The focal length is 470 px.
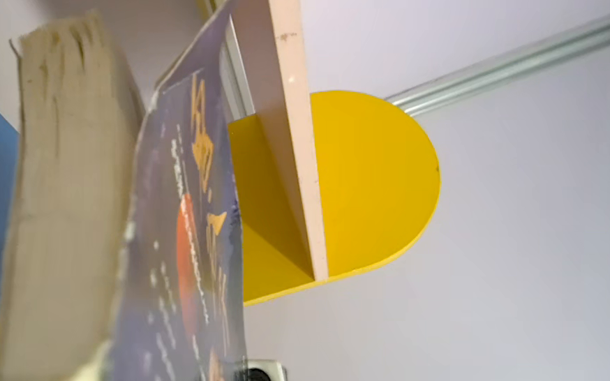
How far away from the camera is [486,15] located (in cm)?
74.8

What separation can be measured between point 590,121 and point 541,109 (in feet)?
0.190

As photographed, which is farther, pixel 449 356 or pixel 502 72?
pixel 502 72

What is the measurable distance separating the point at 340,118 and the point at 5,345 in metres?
0.512

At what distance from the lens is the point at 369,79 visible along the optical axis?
0.774m

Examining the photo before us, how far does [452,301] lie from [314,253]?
38.2 cm

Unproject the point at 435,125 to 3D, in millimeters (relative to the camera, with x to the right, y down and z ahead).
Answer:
(184, -97, 837)

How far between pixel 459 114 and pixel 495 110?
47 mm

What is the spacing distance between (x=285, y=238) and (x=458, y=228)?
363 mm

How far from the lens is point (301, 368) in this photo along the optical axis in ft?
2.331

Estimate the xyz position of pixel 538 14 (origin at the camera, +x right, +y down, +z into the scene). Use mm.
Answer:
(302, -231, 790)

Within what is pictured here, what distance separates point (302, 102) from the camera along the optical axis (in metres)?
0.252

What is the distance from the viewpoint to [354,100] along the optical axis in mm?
554

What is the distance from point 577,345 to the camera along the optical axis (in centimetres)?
72.3

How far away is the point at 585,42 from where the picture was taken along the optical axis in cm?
85.2

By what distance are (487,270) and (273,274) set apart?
15.13 inches

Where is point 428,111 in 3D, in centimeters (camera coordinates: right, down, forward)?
(17.7, -11.8, 84.5)

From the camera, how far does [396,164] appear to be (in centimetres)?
51.9

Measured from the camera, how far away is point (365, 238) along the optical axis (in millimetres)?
485
